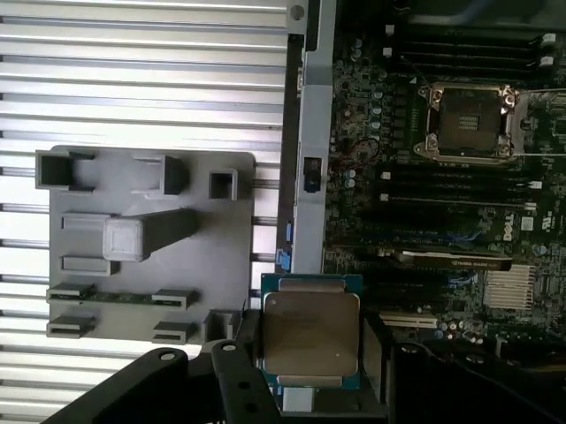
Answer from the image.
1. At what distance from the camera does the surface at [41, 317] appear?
38.9 cm
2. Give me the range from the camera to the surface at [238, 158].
36.5 cm
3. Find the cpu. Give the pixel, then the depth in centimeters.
[312, 332], 15.6 cm
